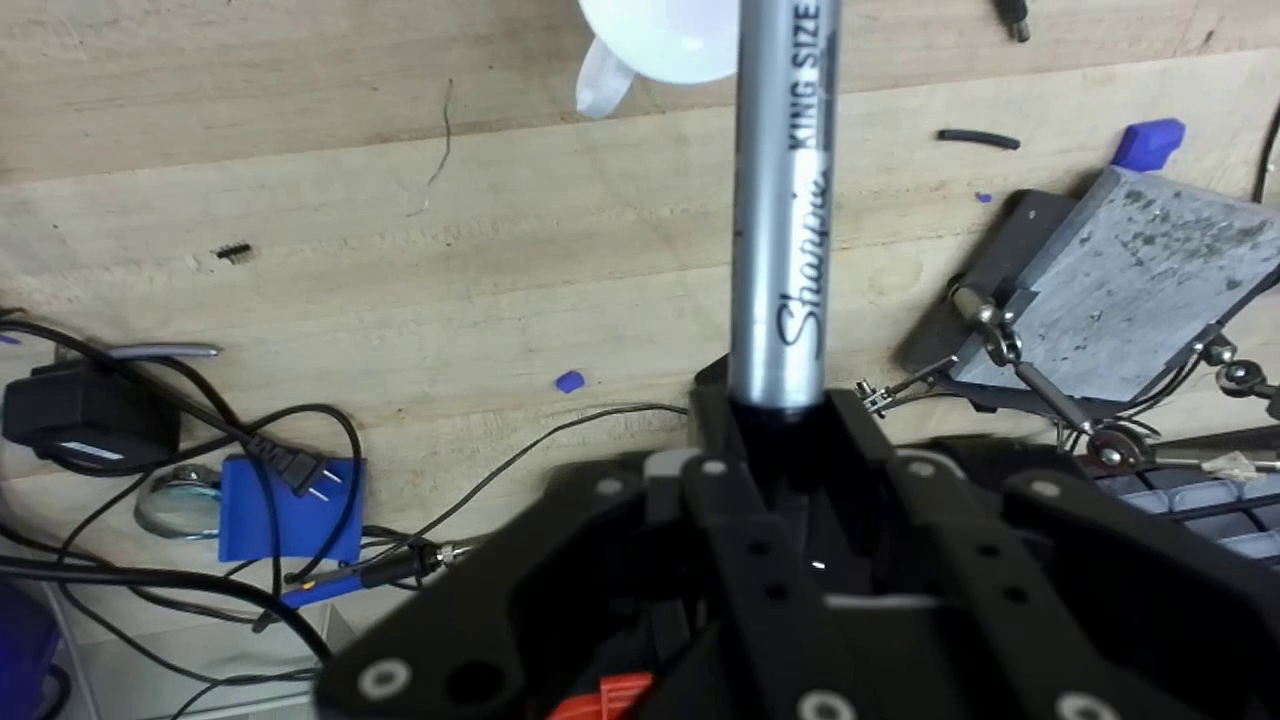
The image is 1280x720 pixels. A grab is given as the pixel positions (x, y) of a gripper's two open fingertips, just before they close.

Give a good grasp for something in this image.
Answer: [[217, 523], [372, 520]]

